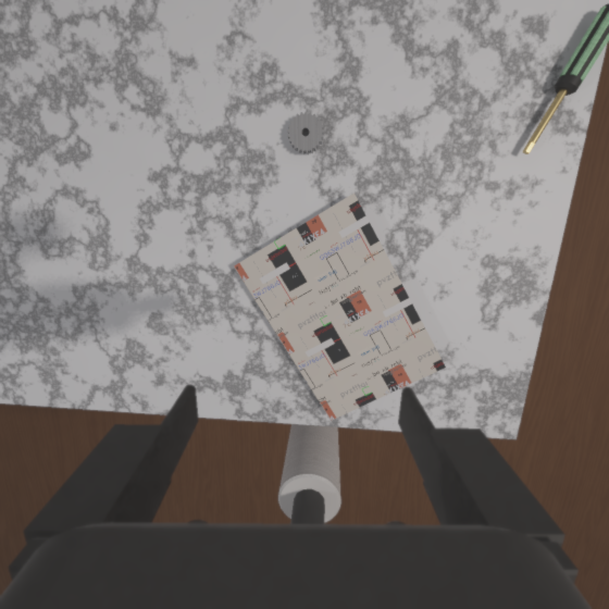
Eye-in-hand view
Operator: Estimate depth: pixel <172, 388>.
[a] 11.3 inches [b] 17.7 inches [c] 43.9 inches [d] 27.9 inches
Robot: [b]
Operator: Using depth, how far is pixel <178, 223> from pixel <274, 39>?
[a] 14.6 inches [b] 24.4 inches [c] 8.8 inches [d] 40.8 inches
Robot: [c]
Operator: What's the range from the camera to pixel <346, 213>?
[a] 28.3 inches [b] 14.1 inches [c] 7.0 inches [d] 57.1 inches
Robot: [b]
Operator: Is it more than 7 inches from the camera to the gear at pixel <303, 126>?
[a] Yes [b] No
Robot: [a]
Operator: Tell me if pixel <327, 62> is nearer to the camera than 10 inches.
[a] Yes [b] No
Robot: [b]
Operator: Camera distance of pixel <178, 223>?
[a] 15.4 inches [b] 22.4 inches [c] 32.5 inches
Robot: [a]
Operator: Which one is deeper in the image, pixel <274, 39> or pixel <234, 469>?
[a] pixel <234, 469> [b] pixel <274, 39>
Robot: [a]
Operator: Please compute the straight-line distance between the book at pixel <340, 309> and the screwdriver at pixel <576, 69>.
[a] 66.0 inches [b] 22.1 inches [c] 38.2 inches [d] 12.8 inches
Robot: [d]
